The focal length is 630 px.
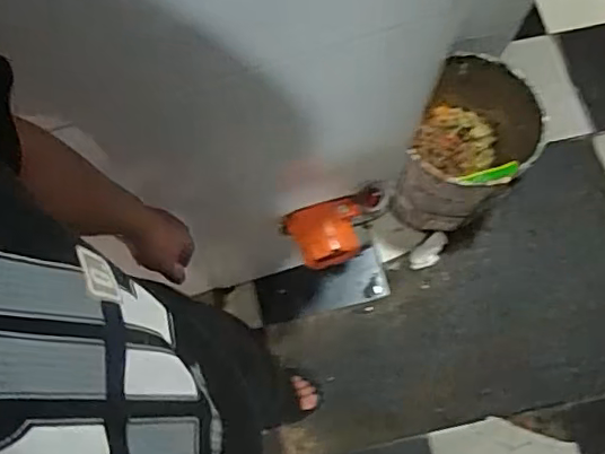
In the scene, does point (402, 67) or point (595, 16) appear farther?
point (595, 16)

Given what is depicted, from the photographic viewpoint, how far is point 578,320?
1.349 m

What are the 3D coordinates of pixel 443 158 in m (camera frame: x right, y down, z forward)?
(0.323, -0.157, 1.452)

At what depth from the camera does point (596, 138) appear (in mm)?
1575

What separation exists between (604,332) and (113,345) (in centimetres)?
124.1

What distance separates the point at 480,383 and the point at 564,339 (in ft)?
0.654

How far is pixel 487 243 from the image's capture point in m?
1.471

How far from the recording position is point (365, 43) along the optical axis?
0.652 m

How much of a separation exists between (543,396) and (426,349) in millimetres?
252

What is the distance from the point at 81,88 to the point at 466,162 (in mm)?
961

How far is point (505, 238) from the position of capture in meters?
1.490

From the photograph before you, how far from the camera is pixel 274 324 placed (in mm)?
1420

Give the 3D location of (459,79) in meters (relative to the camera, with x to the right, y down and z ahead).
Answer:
(0.330, -0.309, 1.325)

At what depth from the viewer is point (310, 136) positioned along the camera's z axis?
0.842 m

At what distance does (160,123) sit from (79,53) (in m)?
0.146

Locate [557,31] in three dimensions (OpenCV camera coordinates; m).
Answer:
(0.682, -0.525, 1.700)

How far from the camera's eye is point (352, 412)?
4.457ft

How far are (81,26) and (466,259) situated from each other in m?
1.064

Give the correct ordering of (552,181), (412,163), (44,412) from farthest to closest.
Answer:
(552,181) > (412,163) > (44,412)

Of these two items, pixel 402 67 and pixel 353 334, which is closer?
pixel 402 67

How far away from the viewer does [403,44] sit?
2.192ft

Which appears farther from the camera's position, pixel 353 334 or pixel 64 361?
pixel 353 334

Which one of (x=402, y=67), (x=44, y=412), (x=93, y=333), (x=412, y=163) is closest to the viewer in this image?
(x=44, y=412)
